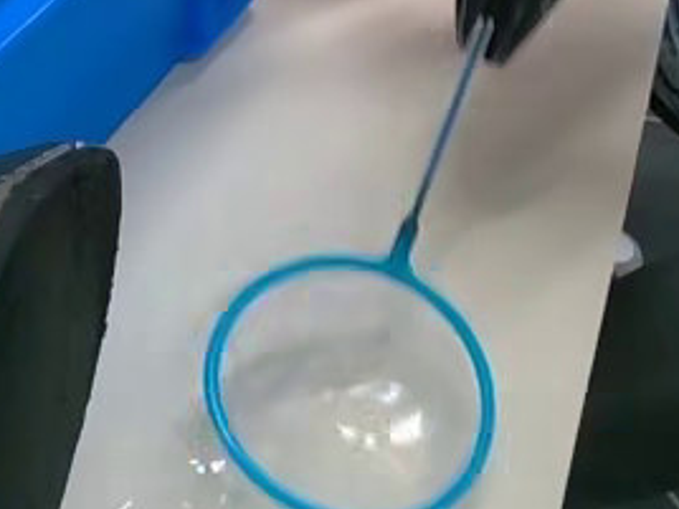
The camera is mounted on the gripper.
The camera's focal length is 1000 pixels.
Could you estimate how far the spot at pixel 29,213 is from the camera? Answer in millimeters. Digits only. 74
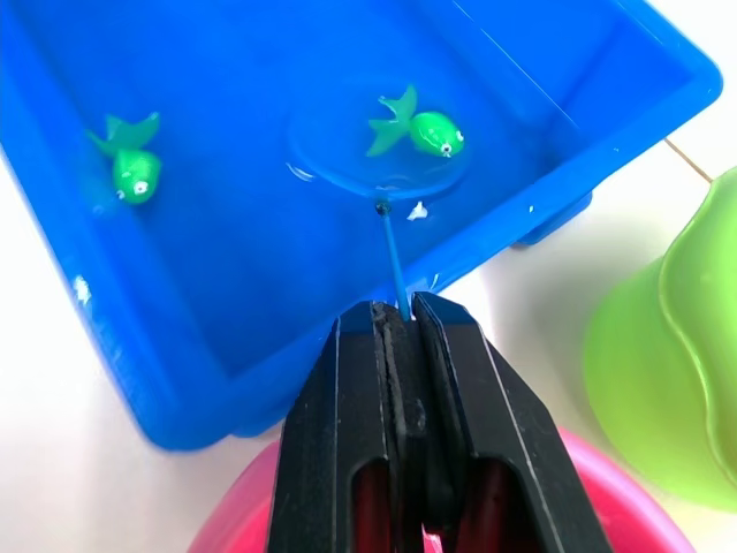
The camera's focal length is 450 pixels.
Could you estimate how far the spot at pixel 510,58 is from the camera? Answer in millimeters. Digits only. 207
